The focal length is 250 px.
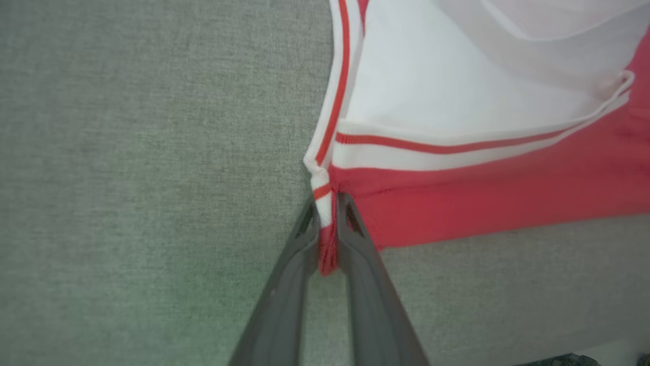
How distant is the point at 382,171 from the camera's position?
0.365ft

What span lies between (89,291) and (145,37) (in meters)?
0.11

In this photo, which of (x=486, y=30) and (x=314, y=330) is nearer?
(x=314, y=330)

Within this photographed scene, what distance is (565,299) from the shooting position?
12.6cm

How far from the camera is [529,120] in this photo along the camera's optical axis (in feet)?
0.41

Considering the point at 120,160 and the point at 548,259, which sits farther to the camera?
the point at 548,259

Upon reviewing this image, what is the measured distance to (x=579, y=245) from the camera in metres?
0.13

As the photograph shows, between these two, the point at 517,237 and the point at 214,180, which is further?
the point at 517,237

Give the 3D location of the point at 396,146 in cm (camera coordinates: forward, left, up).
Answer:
(11.5, -3.3, 2.2)

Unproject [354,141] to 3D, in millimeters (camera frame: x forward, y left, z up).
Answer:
(112, -13, 24)

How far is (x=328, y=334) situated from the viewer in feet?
0.35

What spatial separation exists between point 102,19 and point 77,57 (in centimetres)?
2.1

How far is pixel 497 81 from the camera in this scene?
130 millimetres

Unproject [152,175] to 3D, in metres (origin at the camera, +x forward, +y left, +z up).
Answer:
(0.099, 0.070, 0.008)

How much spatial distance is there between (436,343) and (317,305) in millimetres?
60

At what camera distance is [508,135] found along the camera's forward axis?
0.401ft

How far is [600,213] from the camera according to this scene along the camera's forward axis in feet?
0.43

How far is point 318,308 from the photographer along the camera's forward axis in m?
0.11

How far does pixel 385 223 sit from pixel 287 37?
0.10 m

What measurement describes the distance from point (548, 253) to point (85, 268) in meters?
0.21
